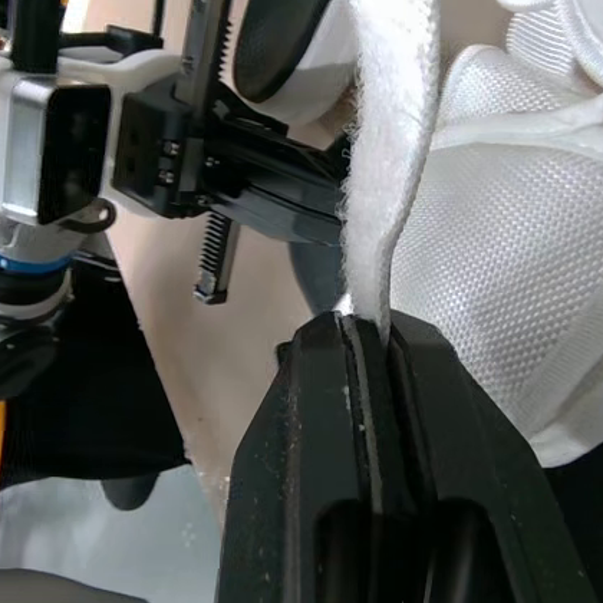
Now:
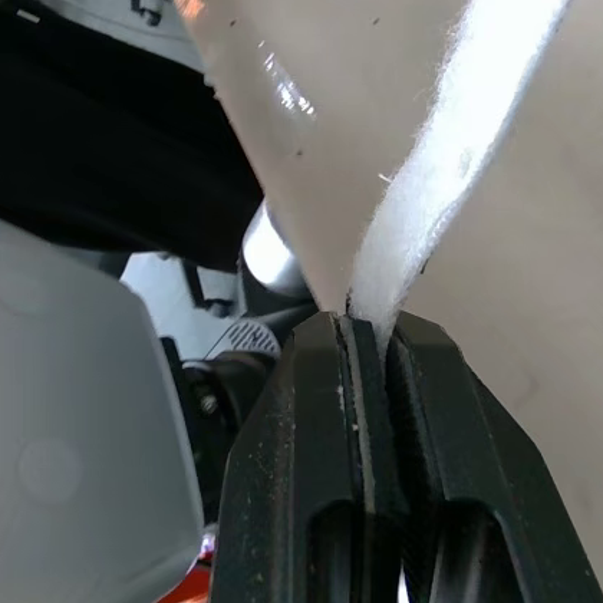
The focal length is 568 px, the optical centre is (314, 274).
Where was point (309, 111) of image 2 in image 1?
hidden
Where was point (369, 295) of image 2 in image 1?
moved
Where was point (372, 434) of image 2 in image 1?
on the gripper
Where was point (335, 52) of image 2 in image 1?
hidden
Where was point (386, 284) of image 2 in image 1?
moved
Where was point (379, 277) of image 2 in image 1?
moved
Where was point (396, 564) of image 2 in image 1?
on the gripper
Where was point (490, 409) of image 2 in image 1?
on the gripper
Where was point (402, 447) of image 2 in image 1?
on the gripper
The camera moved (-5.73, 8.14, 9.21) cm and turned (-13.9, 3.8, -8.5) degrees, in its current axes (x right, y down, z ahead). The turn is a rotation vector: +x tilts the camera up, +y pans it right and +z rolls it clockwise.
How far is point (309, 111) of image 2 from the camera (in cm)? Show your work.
Same point in image 1: hidden, so can't triangulate
Depth ≈ 18.0 cm
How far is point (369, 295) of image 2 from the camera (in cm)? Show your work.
Same point in image 1: it moved, so can't triangulate
Depth ≈ 8.3 cm
